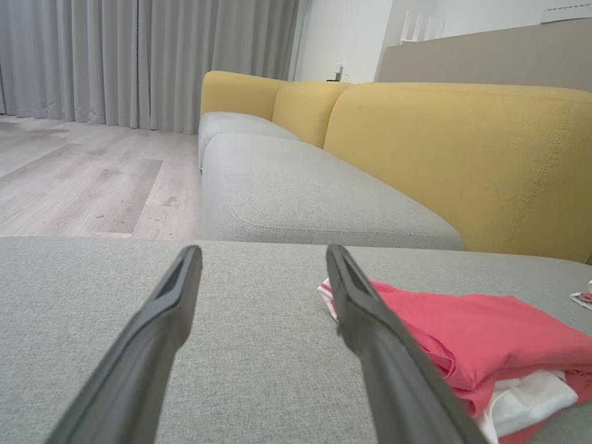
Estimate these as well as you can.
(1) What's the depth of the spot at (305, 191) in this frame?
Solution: approximately 727 mm
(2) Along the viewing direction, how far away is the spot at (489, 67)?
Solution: approximately 1142 mm
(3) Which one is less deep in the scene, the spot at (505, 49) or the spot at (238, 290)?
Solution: the spot at (238, 290)
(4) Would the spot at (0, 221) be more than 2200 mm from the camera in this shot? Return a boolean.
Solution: false
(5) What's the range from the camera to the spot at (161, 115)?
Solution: approximately 3240 mm
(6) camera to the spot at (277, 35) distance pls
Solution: approximately 3327 mm
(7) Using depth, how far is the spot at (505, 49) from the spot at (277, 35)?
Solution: approximately 2781 mm
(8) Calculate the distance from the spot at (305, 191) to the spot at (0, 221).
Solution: approximately 1138 mm
